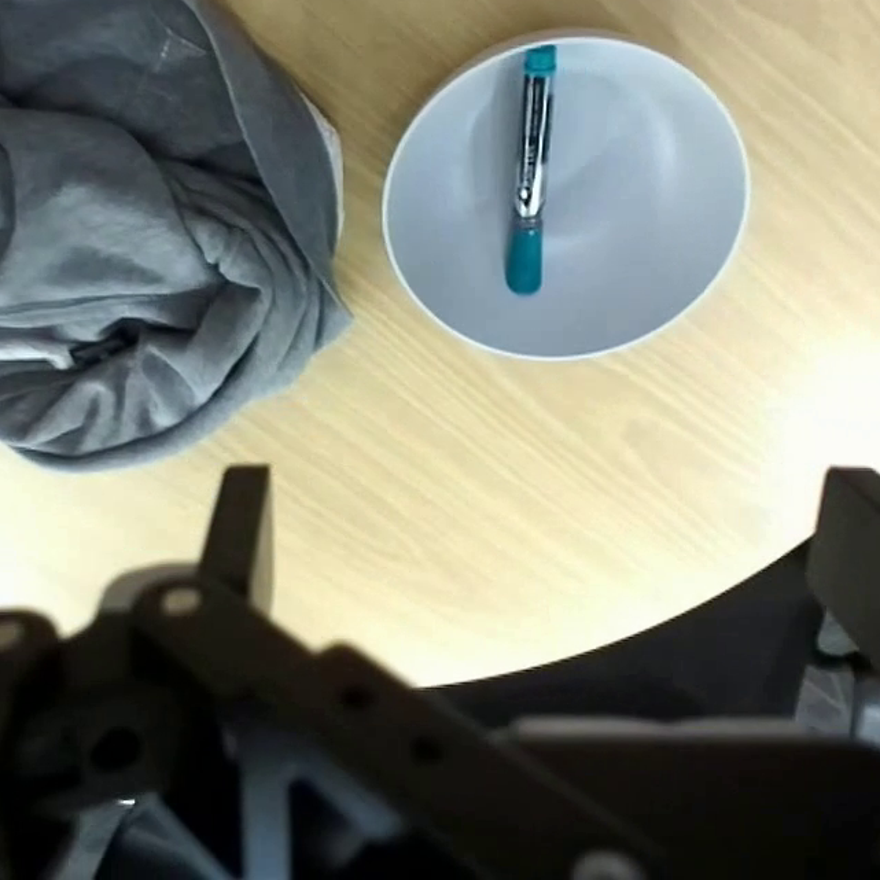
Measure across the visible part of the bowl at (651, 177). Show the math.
True span ≈ 16.6 cm
Opposite edges: (447, 80), (681, 314)
Span in pixels = √((681 - 447)² + (314 - 80)²) = 331 px
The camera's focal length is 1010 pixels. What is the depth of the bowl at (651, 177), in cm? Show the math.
Depth = focal length × true span / span in pixels = 1010 × 16.6 / 331 = 50.7 cm
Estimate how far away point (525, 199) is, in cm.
51.2
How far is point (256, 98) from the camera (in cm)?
48.7
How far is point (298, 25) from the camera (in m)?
0.496
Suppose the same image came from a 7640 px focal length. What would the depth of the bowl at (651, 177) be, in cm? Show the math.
Depth = focal length × true span / span in pixels = 7640 × 16.6 / 331 = 383.2 cm
